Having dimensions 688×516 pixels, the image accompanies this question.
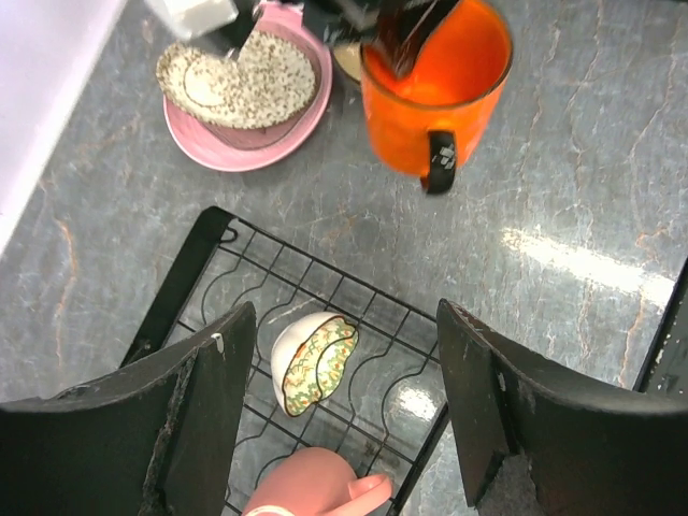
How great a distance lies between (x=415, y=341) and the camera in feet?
1.34

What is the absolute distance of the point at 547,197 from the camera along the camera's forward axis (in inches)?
15.76

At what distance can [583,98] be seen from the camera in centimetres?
40.7

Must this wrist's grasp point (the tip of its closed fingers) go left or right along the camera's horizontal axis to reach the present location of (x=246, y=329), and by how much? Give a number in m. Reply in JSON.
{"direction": "left", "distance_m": 0.032}

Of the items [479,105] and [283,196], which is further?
[283,196]

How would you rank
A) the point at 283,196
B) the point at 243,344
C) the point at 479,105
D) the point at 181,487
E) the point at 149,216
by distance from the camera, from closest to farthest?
the point at 181,487
the point at 243,344
the point at 479,105
the point at 283,196
the point at 149,216

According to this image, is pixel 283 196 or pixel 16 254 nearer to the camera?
pixel 283 196

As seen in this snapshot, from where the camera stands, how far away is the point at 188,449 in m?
0.09

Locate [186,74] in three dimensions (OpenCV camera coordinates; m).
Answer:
(-0.183, -0.207, 0.467)

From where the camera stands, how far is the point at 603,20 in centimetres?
41.3

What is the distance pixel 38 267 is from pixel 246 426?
0.34 metres

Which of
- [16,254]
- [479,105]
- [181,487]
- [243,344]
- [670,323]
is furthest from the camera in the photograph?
[16,254]

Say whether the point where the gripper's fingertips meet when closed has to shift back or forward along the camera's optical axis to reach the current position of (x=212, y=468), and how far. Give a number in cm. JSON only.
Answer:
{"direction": "back", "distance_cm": 4.6}

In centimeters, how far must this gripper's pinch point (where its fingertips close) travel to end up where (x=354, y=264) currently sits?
28.3

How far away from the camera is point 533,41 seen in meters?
0.42

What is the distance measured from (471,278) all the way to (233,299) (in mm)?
248

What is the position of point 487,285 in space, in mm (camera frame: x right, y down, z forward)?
(131, 25, 401)

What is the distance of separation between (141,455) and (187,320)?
1.312 feet

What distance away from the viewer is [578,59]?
1.354ft

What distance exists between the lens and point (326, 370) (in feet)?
1.37

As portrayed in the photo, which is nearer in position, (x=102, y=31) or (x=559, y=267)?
(x=559, y=267)

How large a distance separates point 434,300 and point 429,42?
23.4 centimetres

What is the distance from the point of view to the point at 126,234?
1.627 feet

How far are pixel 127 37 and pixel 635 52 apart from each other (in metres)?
0.59

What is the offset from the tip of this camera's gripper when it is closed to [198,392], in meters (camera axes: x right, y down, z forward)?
(-0.033, 0.012, -0.055)

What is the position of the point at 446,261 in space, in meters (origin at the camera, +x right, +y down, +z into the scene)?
(0.094, 0.002, 0.412)

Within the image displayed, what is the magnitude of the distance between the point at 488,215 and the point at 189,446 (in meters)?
0.37
